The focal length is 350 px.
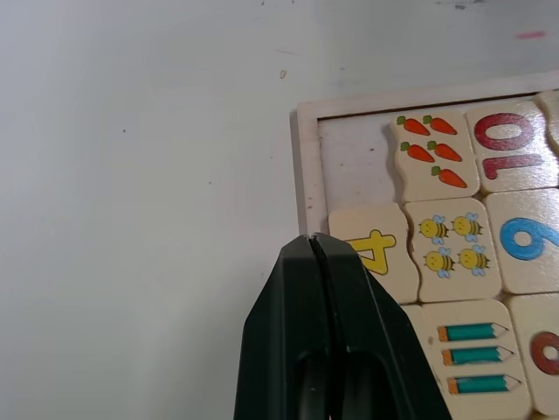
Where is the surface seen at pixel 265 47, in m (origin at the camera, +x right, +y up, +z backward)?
(-0.006, 0.075, -0.158)

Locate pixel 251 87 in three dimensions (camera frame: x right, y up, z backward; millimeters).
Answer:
(-12, 55, -154)

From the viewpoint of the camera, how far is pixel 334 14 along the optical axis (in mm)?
159

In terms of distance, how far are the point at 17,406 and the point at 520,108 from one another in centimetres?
22.3

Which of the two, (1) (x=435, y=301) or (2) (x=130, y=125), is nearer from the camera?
(1) (x=435, y=301)

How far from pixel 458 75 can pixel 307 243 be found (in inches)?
4.14

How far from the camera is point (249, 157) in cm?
14.4

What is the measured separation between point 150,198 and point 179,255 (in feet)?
0.094

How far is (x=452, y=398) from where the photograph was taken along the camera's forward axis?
10.9 cm

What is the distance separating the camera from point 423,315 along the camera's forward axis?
117 millimetres

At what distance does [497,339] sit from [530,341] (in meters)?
0.010

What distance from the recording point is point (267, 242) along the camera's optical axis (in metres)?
0.133

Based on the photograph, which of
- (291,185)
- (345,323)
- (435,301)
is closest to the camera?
(345,323)

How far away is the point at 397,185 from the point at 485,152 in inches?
1.37

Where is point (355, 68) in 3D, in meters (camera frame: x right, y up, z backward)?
(0.033, 0.062, -0.149)

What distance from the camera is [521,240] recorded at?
0.119 metres

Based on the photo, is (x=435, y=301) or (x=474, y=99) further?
(x=474, y=99)

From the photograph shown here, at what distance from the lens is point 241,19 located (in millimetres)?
165

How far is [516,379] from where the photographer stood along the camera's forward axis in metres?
0.108

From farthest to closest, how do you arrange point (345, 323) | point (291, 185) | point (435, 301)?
point (291, 185) > point (435, 301) > point (345, 323)

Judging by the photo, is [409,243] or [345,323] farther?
[409,243]

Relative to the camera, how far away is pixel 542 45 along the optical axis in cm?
14.1

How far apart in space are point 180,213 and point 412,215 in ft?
0.298
